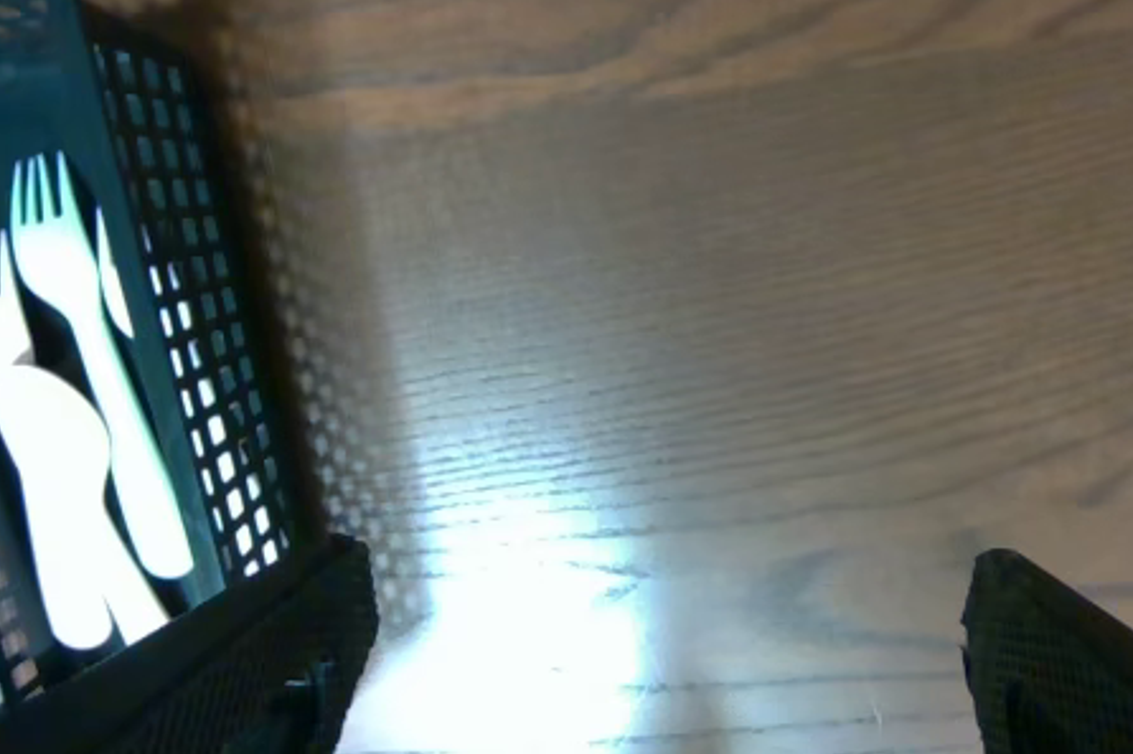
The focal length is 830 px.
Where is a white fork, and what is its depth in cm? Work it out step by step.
Position in the image: (57, 267)
Edges: (25, 166), (161, 578)
Span in the image = √((161 − 25)² + (578 − 166)²) = 434 px
True span ≈ 15.6 cm
Depth = focal length × true span / span in the image = 830 × 15.6 / 434 = 29.8 cm
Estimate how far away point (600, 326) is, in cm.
30.6
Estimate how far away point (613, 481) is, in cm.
31.6
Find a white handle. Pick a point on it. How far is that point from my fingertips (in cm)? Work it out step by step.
Where the fingertips would meet: pixel (661, 606), depth ≈ 9.5 cm
White handle: pixel (143, 483), depth ≈ 29.8 cm
Forward = object depth − fingertip depth = 29.8 − 9.5 = 20.3 cm
Right of the fingertips ≈ -18.9 cm
Down from the fingertips ≈ 3.1 cm
Distance = √(forward² + right² + down²) = √(20.3² + (-18.9)² + 3.1²) = 27.9 cm
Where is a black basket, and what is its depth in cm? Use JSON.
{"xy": [6, 77], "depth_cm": 28.1}
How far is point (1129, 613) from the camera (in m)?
0.329
